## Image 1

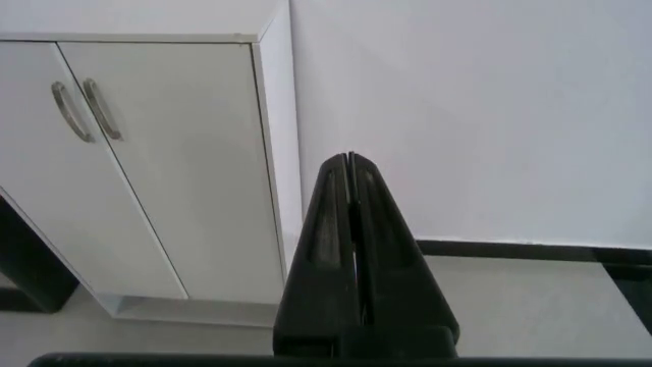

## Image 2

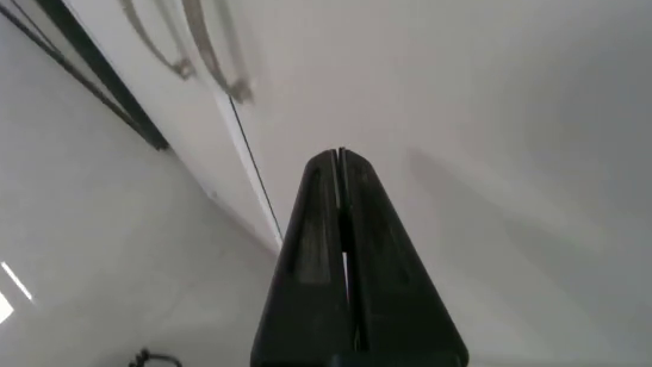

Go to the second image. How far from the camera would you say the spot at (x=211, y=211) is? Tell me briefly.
Roughly 0.965 meters.
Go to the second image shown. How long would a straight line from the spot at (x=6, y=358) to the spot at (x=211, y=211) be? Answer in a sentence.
It's about 0.569 meters.
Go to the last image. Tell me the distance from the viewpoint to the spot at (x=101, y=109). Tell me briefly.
Depth: 1.088 meters.
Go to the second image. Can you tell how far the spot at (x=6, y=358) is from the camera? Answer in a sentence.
Its depth is about 0.861 meters.
